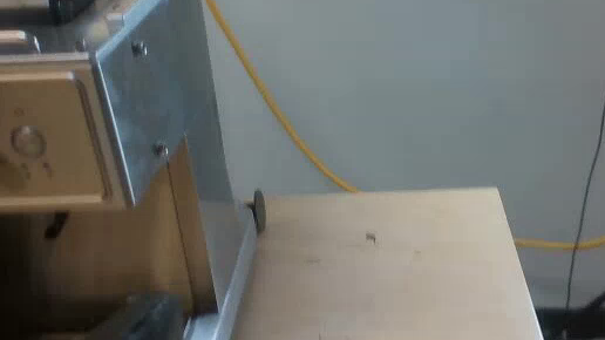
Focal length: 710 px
Question: Is the machine @ (119, 206) nearer to the camera than the light stand @ (587, 323), or the other way round?
Answer: machine

Question: Does the round button fit in 0.79 centimeters of space side to side?
Answer: nope

Question: What is the distance between the camera and the round button? Answer in centimeters. Digits only.
Answer: 41.7

Question: Length of the straight line joining the round button @ (27, 141) and the machine @ (119, 206)? Answer in centimeters. Digits only.
Answer: 6.4

